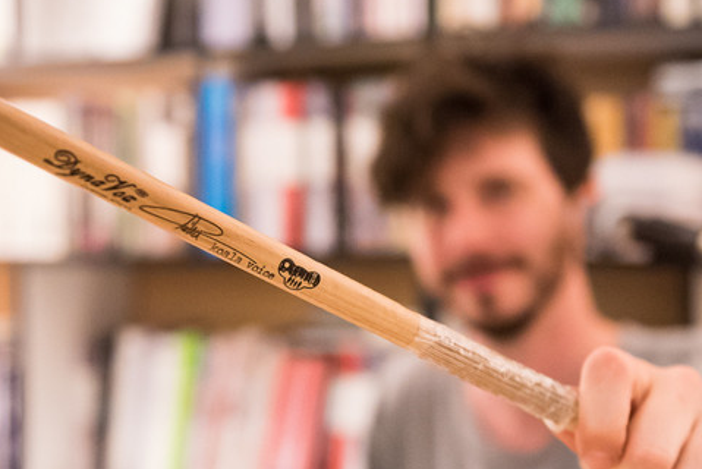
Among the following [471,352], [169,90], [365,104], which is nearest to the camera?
[471,352]

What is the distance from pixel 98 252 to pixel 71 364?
23 cm

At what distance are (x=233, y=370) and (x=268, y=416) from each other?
107mm

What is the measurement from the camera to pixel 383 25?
1353 mm

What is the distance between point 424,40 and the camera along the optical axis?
1.32 meters

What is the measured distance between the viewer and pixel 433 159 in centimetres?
102

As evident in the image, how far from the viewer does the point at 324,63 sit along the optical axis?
1.54 metres

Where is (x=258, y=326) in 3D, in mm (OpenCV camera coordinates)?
(-200, 198, 1709)

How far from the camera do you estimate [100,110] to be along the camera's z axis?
1.47 meters

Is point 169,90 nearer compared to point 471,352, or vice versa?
point 471,352

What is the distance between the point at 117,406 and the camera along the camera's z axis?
58.8 inches

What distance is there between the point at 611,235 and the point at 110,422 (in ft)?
3.19

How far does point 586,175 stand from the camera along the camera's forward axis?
101cm

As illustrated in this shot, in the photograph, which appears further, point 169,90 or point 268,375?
point 169,90

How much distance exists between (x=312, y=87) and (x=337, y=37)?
0.10 metres

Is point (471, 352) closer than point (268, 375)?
Yes

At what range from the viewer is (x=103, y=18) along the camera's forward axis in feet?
4.96

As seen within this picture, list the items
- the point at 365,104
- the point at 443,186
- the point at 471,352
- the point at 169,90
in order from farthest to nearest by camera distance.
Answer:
the point at 169,90, the point at 365,104, the point at 443,186, the point at 471,352

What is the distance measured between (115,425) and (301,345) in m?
0.39

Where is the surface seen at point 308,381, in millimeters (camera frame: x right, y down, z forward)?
(-76, 262, 1410)

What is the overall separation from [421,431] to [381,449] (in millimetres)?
68

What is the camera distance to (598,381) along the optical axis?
33 centimetres

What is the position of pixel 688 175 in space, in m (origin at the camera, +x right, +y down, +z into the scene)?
(0.51, -0.09, 1.23)
